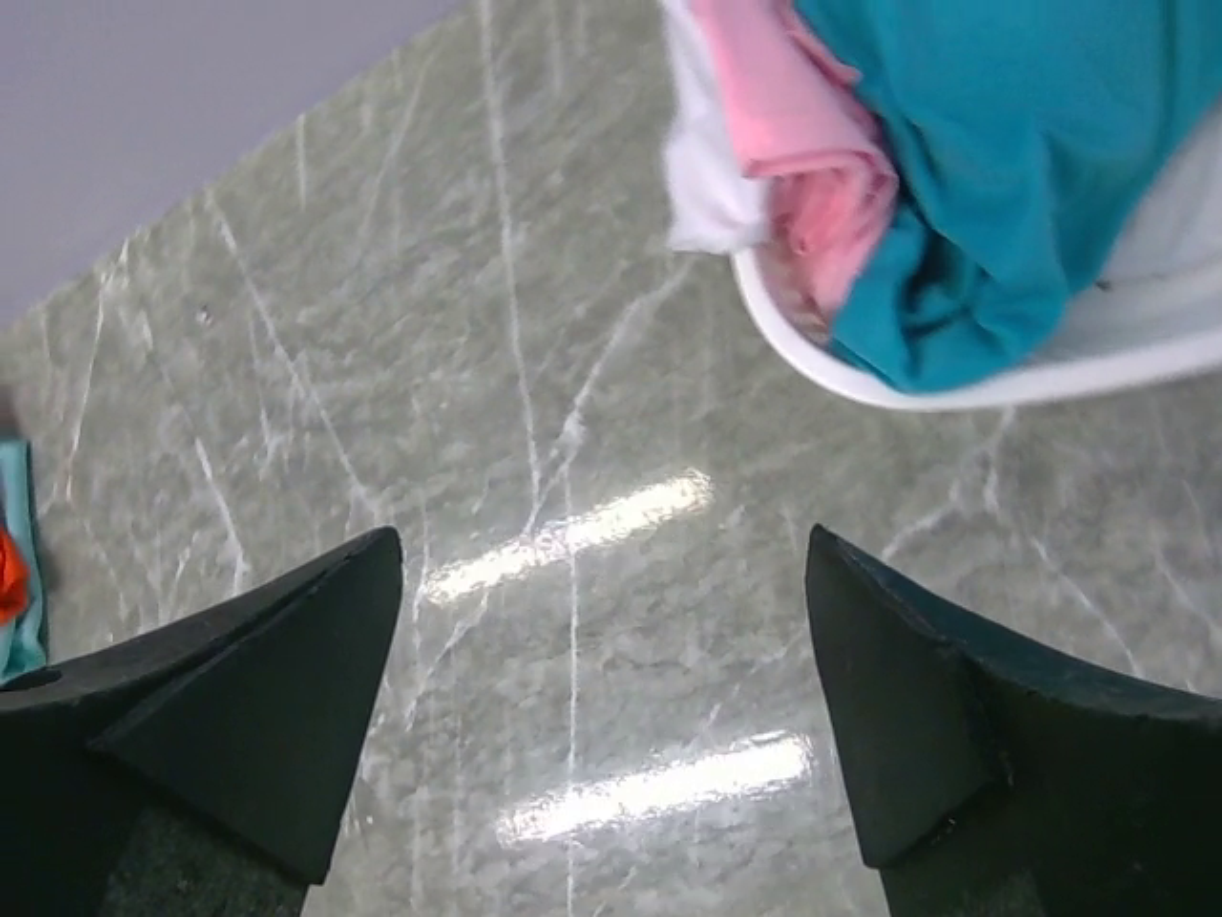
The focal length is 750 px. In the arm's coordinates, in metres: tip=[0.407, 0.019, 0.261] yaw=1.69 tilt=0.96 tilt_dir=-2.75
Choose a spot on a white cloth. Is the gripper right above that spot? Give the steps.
White cloth: at (718, 209)
Where the gripper would land: (799, 505)
Error right in the image ≈ -0.015 m
Error up in the image ≈ 0.121 m
Image right, in the arm's axes = (cos(yaw), sin(yaw)) = (cos(1.69), sin(1.69)) = (-0.119, 0.993)
Image up, in the arm's axes = (-sin(yaw), cos(yaw)) = (-0.993, -0.119)
Move = error right · image right + error up · image up = -0.015 · (-0.119, 0.993) + 0.121 · (-0.993, -0.119) = (-0.118, -0.029) m
Goal = tip + move = (0.407, 0.019) + (-0.118, -0.029) = (0.289, -0.010) m
Length of the move = √((-0.118)² + (-0.029)²) = 0.122 m
Lined up (within 0.02 m)? 0.122 ≥ 0.02, so no
